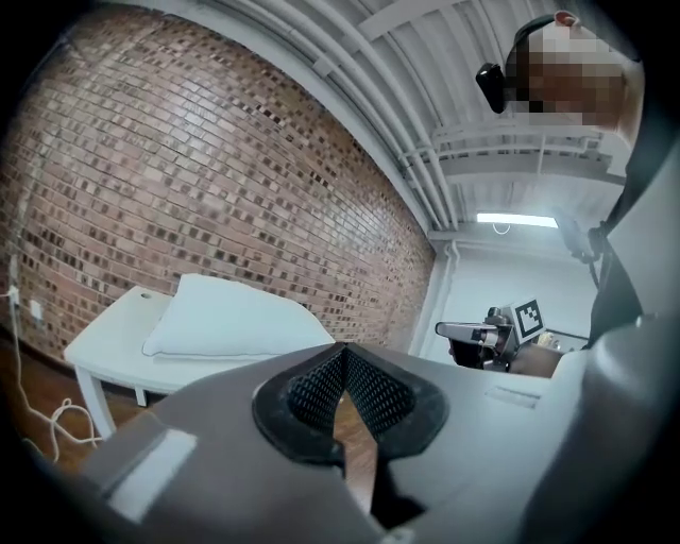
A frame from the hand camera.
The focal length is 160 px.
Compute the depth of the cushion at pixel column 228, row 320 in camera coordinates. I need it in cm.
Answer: about 44.2 cm
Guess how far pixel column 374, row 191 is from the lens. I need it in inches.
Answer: about 59.0 in
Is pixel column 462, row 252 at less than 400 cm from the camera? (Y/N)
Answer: Y
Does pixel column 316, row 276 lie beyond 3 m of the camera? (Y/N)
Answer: N
